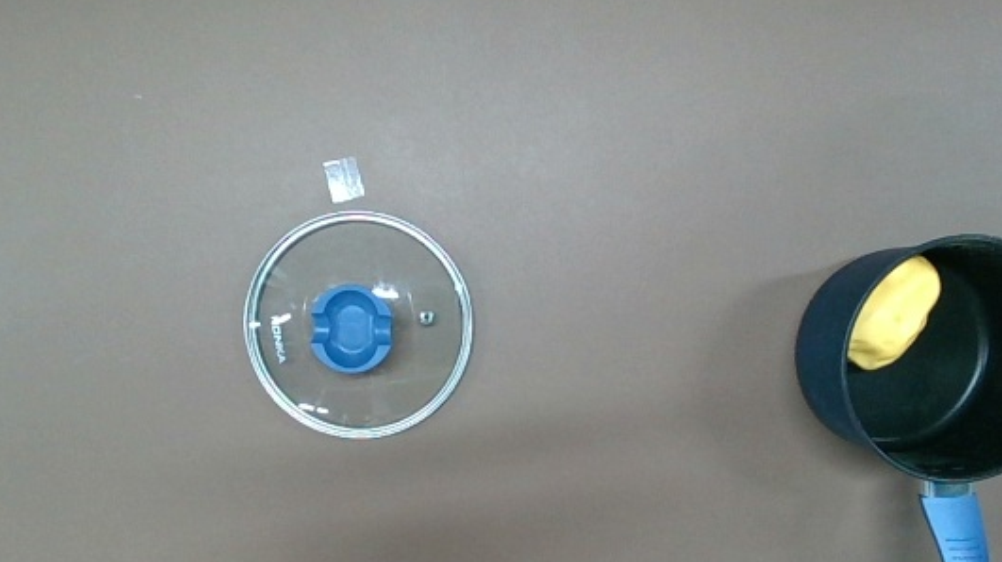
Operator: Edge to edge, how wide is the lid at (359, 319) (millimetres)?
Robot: 168mm
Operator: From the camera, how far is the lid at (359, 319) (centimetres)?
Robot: 50.1cm
